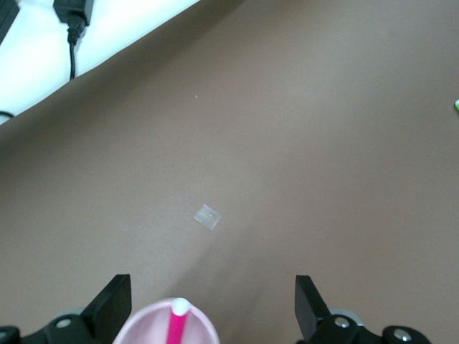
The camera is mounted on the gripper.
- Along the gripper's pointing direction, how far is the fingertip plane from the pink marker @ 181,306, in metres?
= 0.065
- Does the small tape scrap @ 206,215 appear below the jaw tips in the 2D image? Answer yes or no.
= No.
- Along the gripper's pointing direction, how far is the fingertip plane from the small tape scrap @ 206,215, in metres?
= 0.208
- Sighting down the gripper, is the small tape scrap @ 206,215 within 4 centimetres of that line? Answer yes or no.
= Yes.
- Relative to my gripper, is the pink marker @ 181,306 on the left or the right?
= left
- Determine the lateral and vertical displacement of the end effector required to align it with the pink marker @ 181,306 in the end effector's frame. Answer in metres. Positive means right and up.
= (-0.033, -0.055)
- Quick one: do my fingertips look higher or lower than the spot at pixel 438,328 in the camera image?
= Higher.
